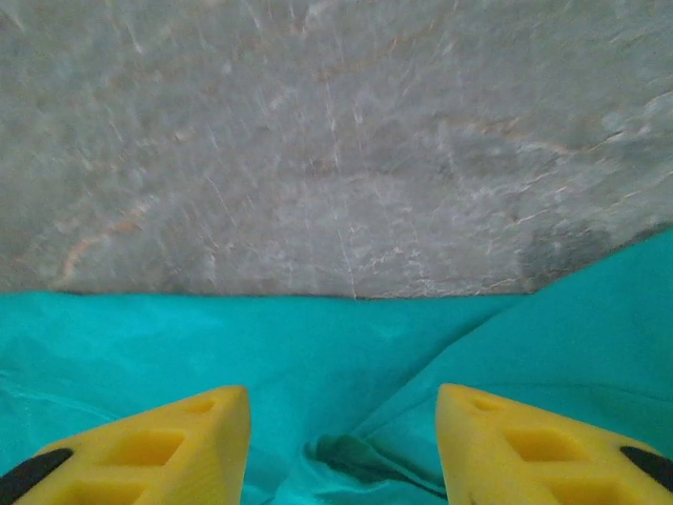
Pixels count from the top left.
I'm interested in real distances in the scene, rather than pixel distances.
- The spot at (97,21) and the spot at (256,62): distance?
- 13.9 centimeters
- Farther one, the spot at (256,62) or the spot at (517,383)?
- The spot at (256,62)
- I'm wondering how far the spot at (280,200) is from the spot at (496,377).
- 11.6 centimeters
